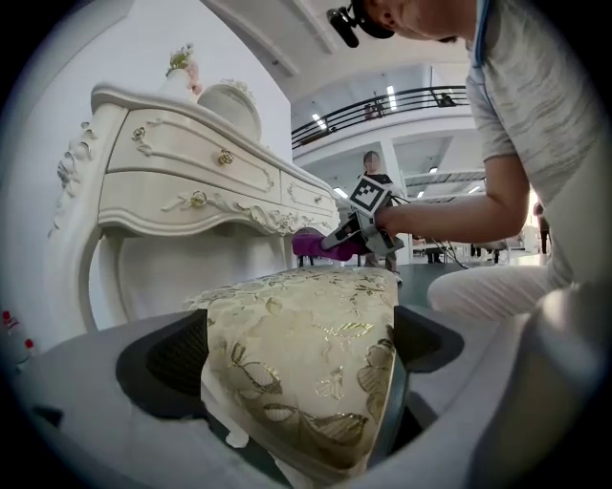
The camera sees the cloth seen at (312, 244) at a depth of 35.8 centimetres.
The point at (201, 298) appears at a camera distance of 12.0 centimetres.
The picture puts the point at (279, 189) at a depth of 42.7 centimetres.
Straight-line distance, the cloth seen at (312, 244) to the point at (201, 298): 27.2 centimetres.
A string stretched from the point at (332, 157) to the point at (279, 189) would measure 315.5 centimetres.
